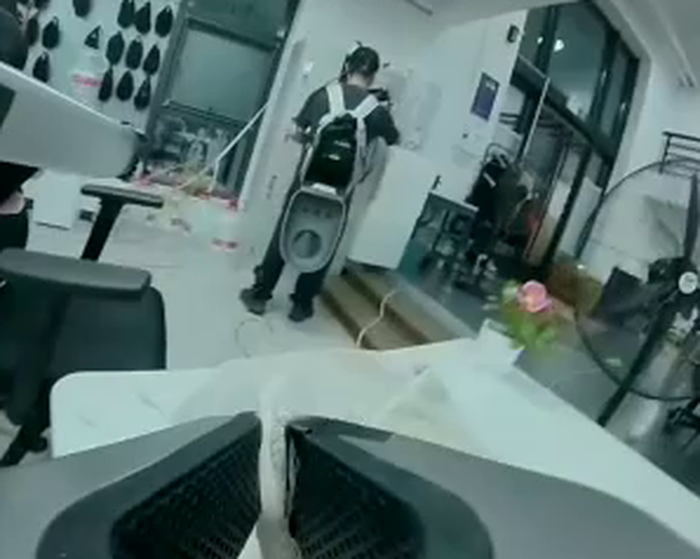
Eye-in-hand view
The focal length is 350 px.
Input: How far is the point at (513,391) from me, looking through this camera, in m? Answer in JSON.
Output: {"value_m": 0.569}
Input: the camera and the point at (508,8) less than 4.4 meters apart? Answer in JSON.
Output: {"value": true}
